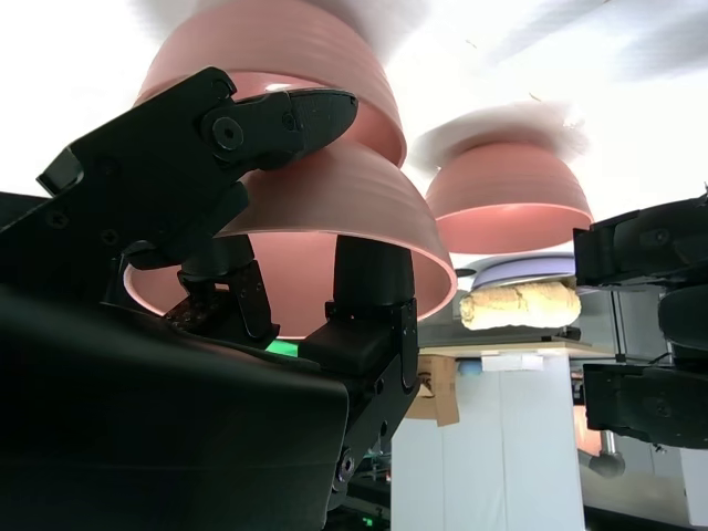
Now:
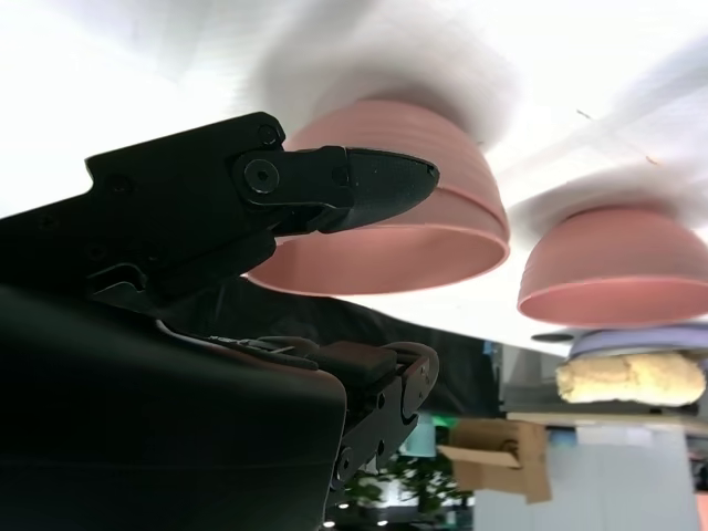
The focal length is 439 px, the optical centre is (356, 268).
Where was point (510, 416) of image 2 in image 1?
[424, 351]
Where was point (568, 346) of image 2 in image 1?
[471, 280]
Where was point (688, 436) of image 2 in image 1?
[570, 358]
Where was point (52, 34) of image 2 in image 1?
out of view
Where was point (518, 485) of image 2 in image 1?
[430, 411]
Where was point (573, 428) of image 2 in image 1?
[479, 358]
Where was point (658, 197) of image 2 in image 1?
[540, 132]
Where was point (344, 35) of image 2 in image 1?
out of view
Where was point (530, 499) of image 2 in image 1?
[440, 423]
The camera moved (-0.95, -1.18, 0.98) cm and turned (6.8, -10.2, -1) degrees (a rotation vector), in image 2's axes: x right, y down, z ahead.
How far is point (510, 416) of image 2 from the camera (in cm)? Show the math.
Match in image 1: (424, 351)
Lens distortion: small
With the camera's turn undone = (424, 351) rotated by (-6.8, 10.2, 1) degrees = (509, 414)
Disparity in y = 414 − 416 = -2 px, too small to triangulate
Depth ≈ 174.6 cm
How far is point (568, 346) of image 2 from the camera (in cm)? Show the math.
Match in image 1: (471, 280)
Lens distortion: small
With the camera's turn undone = (471, 280) rotated by (-6.8, 10.2, 1) degrees = (561, 338)
Disparity in y = 338 − 346 = -8 px, too small to triangulate
Depth ≈ 64.7 cm
